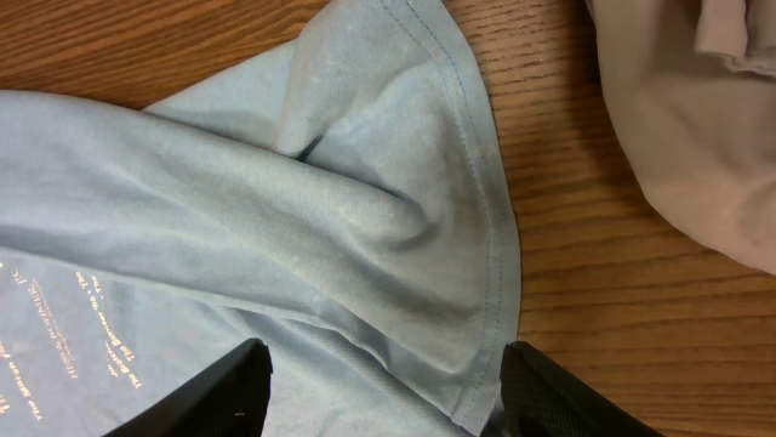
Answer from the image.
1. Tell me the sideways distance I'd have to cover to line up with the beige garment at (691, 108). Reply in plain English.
The arm's lateral step to align the jaws with the beige garment at (691, 108) is 81 mm to the right.
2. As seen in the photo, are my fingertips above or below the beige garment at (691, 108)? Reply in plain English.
In the photo, the fingertips are below the beige garment at (691, 108).
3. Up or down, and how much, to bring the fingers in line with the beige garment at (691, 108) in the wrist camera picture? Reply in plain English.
On the wrist cam picture, the beige garment at (691, 108) is away from where the fingers aim, vertically, by 54 mm up.
